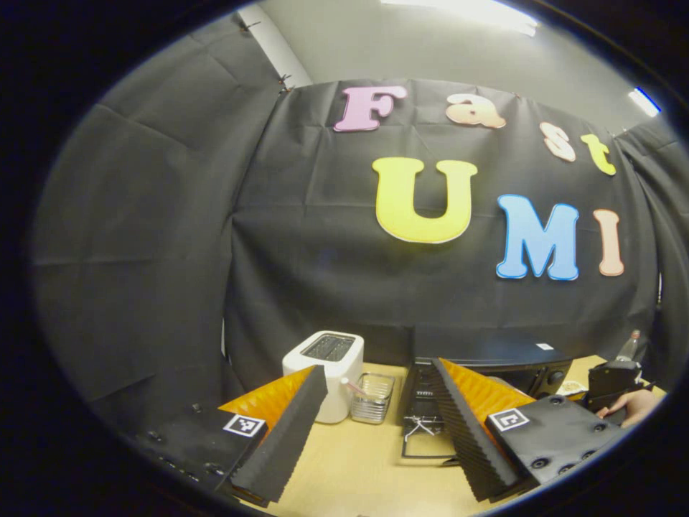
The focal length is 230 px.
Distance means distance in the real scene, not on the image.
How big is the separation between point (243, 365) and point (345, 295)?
2.058 feet

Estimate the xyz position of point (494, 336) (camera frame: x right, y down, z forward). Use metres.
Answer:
(0.375, 0.226, 0.461)

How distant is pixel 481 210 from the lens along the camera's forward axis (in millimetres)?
630

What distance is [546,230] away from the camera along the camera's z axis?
1.831ft

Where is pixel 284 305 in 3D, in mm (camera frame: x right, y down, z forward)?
(-219, 190, 795)

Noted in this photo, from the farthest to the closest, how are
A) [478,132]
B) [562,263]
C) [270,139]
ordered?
[270,139]
[478,132]
[562,263]

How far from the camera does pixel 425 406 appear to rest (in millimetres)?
378

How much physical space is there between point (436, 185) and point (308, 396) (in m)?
0.768

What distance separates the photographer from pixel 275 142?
835 mm

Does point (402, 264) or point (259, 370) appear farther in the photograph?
point (259, 370)

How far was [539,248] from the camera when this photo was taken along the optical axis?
56.9 cm

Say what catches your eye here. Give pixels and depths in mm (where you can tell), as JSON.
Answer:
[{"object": "white toaster", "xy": [345, 372], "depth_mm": 376}, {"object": "oven", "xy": [485, 352], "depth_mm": 369}, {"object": "small clear container", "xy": [372, 398]}, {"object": "wooden table", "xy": [355, 467]}]

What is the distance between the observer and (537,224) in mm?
569

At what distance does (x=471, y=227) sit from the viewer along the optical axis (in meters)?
0.635

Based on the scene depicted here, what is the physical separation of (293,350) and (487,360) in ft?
1.287

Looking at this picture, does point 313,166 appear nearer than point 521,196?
No

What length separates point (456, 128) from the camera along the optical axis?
0.690 meters

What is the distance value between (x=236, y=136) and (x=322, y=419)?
1061mm
